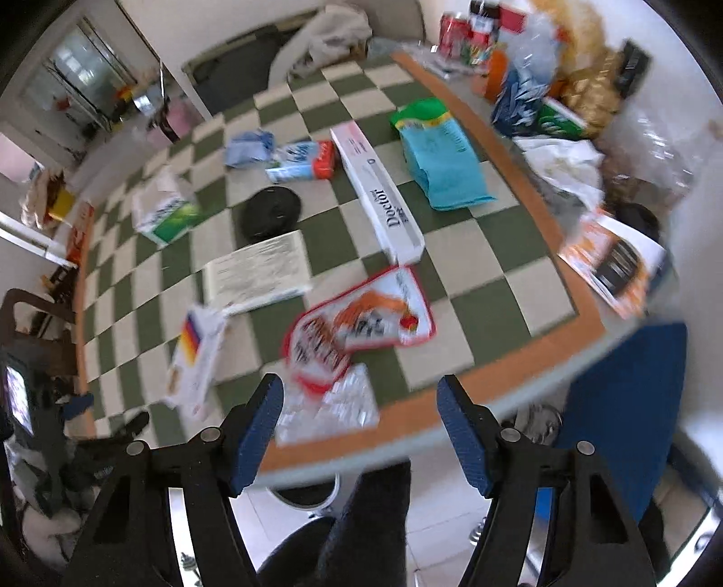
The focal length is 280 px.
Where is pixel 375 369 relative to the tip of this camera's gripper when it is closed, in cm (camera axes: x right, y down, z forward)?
(1.6, 2.9, 16.9)

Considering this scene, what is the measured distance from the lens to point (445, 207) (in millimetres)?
316

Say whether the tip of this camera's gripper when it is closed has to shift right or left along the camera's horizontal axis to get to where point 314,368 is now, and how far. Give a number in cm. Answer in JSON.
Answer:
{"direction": "left", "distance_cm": 5.1}

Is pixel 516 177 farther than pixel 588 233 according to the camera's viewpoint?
Yes

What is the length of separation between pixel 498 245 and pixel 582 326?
158 mm

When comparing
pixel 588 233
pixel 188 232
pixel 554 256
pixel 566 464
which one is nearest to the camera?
pixel 566 464

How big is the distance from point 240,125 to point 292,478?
1.970 feet

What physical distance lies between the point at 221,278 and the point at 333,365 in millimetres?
189

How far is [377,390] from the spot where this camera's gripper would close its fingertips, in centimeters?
17.2

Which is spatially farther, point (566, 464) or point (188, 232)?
point (188, 232)

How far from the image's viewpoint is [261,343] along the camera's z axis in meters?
0.317

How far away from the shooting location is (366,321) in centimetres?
30.6

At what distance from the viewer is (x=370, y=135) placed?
375mm

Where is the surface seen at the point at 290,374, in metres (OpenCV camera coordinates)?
(-0.079, 0.075, 0.304)

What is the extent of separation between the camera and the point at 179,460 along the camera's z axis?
0.061m

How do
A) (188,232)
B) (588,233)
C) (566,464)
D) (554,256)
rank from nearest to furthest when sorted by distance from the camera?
(566,464), (588,233), (554,256), (188,232)

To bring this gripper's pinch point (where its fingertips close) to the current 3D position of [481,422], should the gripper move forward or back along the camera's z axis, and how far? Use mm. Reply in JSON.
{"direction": "back", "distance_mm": 47}

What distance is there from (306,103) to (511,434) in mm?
568

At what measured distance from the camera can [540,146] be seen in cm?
28.9

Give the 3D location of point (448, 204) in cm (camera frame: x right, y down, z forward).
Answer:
(10.7, -12.7, 31.2)

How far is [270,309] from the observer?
1.069 ft

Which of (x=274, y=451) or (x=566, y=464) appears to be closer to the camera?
(x=566, y=464)

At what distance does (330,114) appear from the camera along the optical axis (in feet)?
1.307

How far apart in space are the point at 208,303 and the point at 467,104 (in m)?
0.533

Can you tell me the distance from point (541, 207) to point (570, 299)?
0.136 metres

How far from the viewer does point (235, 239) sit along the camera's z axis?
1.177 feet

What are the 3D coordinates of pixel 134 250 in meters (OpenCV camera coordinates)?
(-0.418, -0.107, 0.385)
